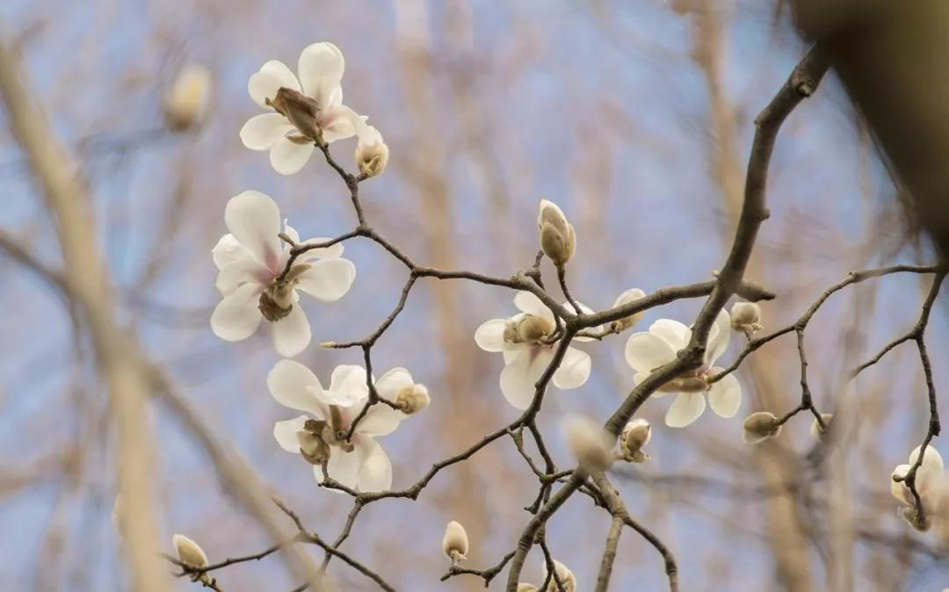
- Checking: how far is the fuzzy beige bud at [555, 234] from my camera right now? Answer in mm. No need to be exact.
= 1059
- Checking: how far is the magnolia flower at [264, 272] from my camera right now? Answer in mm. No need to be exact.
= 1127
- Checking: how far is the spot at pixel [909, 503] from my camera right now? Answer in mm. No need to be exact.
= 1150
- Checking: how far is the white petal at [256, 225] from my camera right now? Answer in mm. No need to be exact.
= 1110
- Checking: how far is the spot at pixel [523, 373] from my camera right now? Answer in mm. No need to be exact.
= 1162
